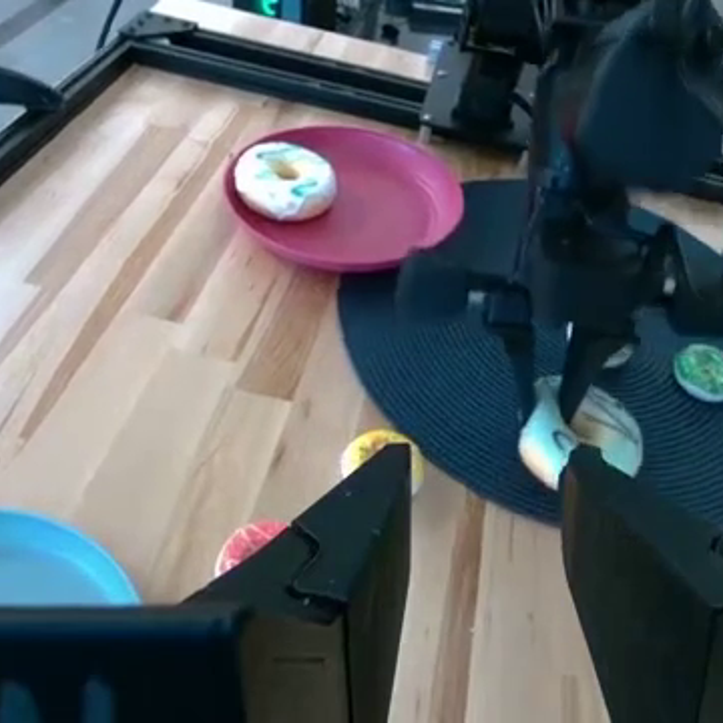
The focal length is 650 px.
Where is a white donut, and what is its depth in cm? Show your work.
Position in the image: (286, 183)
Edge pixels: (235, 181), (336, 181)
Span in pixels = 336 − 235 = 101 px
Physical span ≈ 7.9 cm
Distance = focal length × physical span / span in pixels = 650 × 7.9 / 101 = 50.8 cm
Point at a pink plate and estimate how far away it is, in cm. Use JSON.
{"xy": [394, 213], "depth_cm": 56.9}
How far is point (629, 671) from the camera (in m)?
0.078
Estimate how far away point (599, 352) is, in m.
0.369
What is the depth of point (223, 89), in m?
0.659
